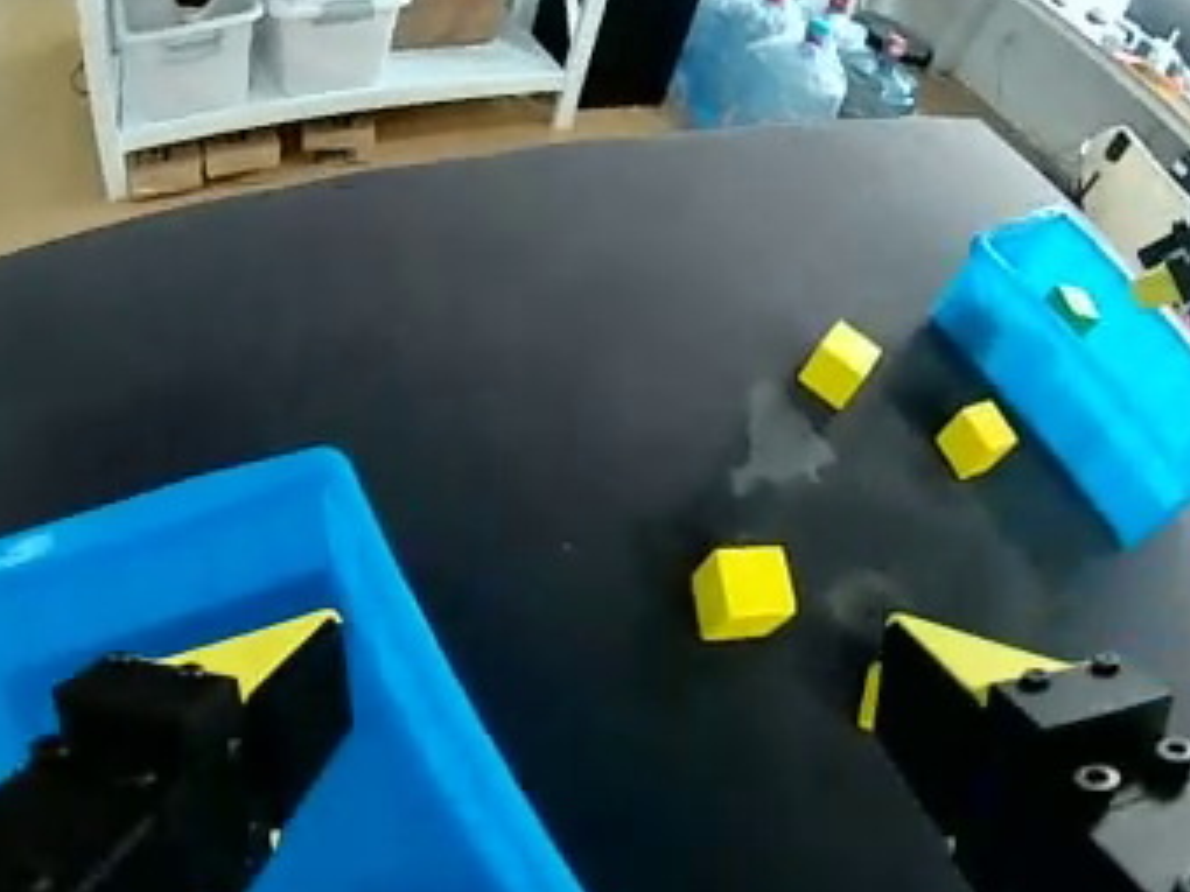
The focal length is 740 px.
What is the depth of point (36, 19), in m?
1.667
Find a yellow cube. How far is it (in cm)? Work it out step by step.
Position in the image: (743, 589)
Edges: (694, 592), (792, 592)
Size in pixels = 792 - 694 = 98 px
Real size ≈ 4.0 cm
Depth = focal length · real size / size in pixels = 740 · 4.0 / 98 = 30.2 cm
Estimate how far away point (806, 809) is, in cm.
24.7
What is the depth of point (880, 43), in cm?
194.5
